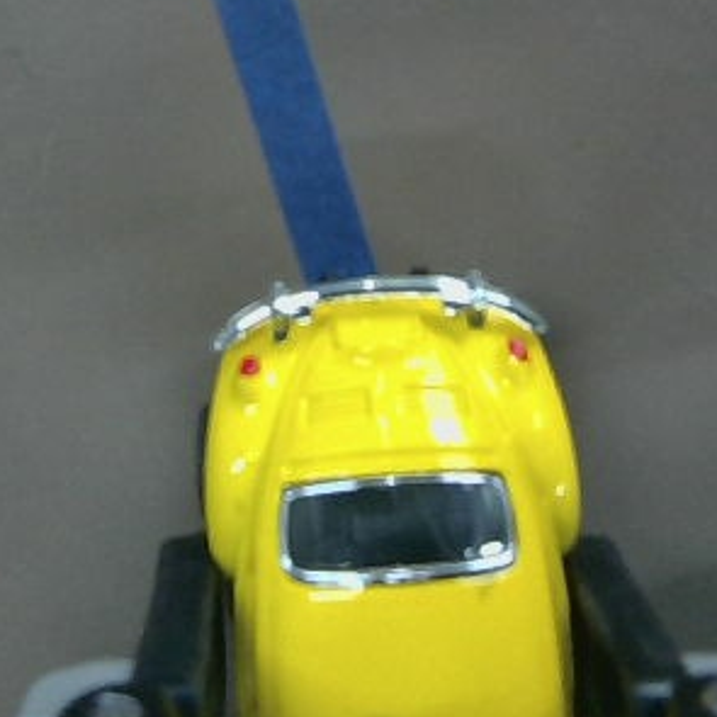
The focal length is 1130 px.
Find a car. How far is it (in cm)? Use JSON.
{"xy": [392, 475], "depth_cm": 13.2}
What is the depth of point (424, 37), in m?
0.15
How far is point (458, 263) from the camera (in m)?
0.16
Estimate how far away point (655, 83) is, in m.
0.15
